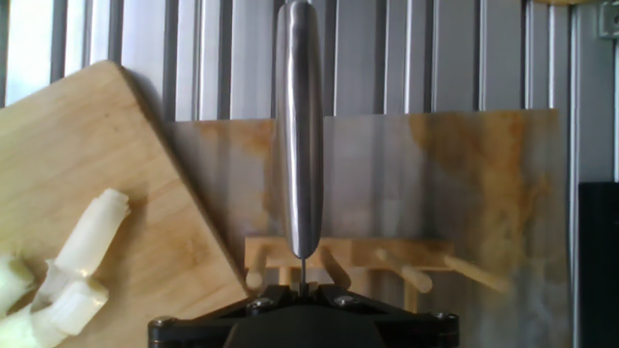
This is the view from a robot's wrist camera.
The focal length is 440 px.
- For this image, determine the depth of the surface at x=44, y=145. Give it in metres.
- about 0.297 m
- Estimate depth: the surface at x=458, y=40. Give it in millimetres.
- about 348 mm
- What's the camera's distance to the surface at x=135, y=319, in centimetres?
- about 30.1 cm
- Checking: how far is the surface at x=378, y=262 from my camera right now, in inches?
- about 12.7 in
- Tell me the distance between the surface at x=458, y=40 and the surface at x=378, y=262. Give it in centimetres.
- about 18.6 cm
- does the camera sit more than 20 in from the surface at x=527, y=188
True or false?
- false
